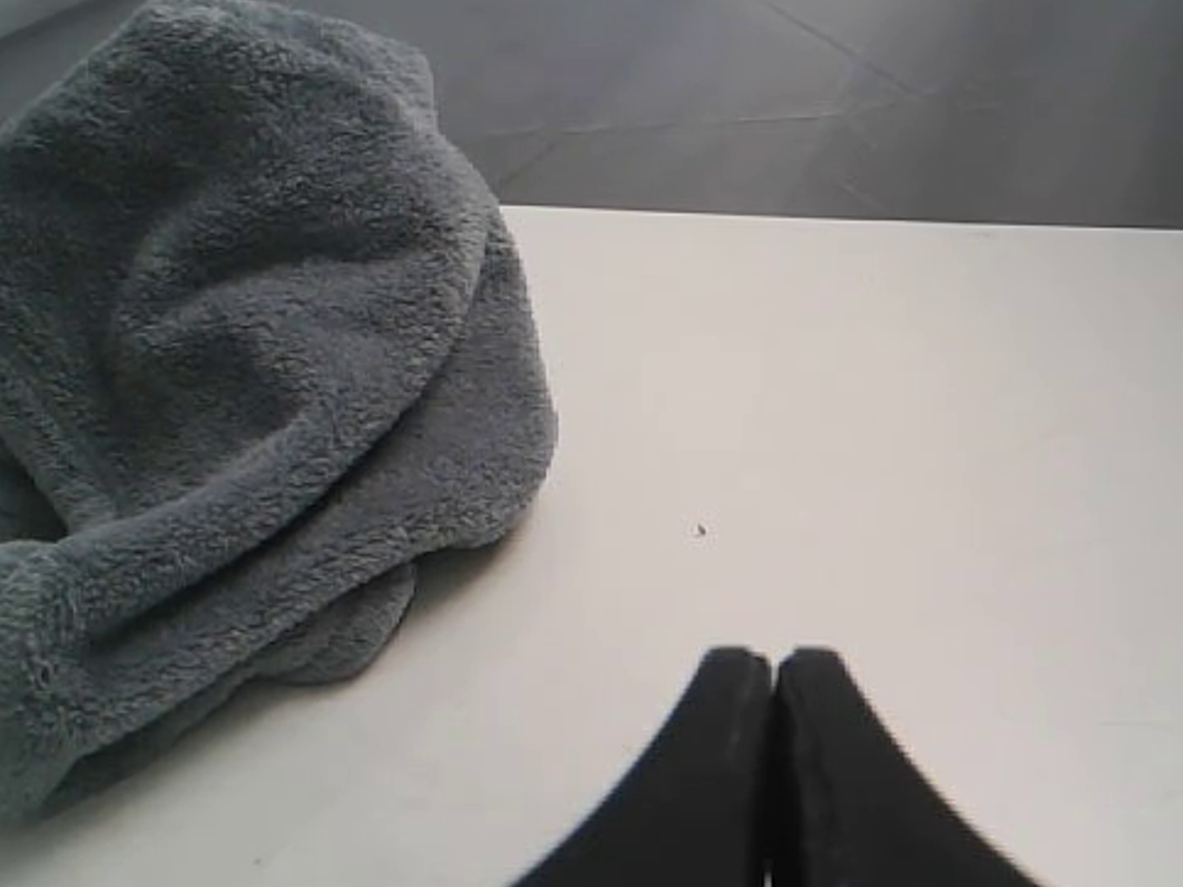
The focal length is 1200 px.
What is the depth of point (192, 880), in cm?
28.5
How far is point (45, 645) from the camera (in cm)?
27.3
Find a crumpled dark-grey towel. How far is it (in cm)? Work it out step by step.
Position in the image: (219, 385)
Edge pixels: (265, 3), (265, 679)
Size in the image = 679 − 3 = 676 px
True size ≈ 19.4 cm
Distance from the camera = focal length × true size / size in the image = 1200 × 19.4 / 676 = 34.4 cm
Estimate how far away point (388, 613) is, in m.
0.35
